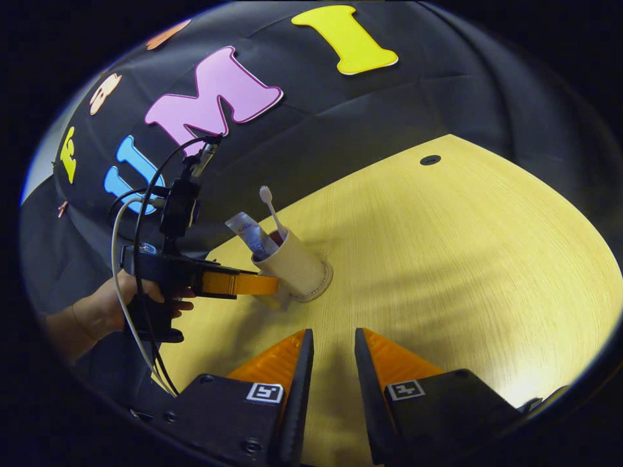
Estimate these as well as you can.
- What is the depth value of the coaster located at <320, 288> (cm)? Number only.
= 31.0
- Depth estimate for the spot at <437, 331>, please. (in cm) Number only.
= 16.2
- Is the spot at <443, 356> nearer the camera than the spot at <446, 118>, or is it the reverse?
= spot at <443, 356>
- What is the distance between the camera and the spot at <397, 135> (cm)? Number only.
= 48.5
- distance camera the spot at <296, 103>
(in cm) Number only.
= 42.9
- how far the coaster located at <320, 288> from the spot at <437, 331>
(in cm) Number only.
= 18.8
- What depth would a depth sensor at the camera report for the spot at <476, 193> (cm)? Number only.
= 25.6
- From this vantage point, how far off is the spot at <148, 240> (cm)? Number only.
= 74.8
